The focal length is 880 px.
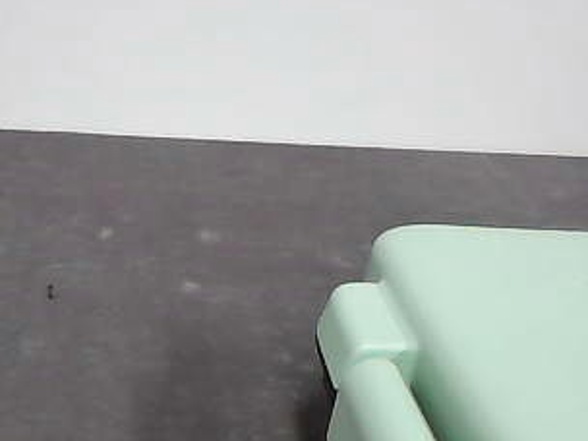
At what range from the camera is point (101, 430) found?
1.154ft

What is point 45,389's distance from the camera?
14.67 inches

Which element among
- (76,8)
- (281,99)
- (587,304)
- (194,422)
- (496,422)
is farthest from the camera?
(281,99)

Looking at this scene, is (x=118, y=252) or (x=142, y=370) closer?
(x=142, y=370)

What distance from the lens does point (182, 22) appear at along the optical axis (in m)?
0.687

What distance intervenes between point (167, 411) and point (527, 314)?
157 millimetres

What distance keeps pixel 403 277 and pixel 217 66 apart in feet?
1.376

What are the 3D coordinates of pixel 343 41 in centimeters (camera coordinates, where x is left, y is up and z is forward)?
(-3.8, 14.1, 71.8)

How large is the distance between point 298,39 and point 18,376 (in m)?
0.412

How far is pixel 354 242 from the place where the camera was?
56.2 cm

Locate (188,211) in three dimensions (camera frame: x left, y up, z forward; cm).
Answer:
(6.9, 0.6, 57.7)

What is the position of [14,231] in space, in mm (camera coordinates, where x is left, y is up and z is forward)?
(167, -6, 517)

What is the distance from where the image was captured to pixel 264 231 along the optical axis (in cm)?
56.1

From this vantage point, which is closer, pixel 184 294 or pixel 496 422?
pixel 496 422

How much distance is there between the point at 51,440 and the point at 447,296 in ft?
0.543

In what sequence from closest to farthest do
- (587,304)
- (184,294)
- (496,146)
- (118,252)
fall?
1. (587,304)
2. (184,294)
3. (118,252)
4. (496,146)

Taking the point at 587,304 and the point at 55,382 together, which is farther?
the point at 55,382

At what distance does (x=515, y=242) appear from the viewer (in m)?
0.360

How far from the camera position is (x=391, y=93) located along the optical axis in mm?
744

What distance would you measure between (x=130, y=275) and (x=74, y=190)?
0.427 ft

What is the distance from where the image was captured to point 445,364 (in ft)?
0.899

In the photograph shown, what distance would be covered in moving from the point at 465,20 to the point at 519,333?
486 millimetres

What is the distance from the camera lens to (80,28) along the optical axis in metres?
0.674
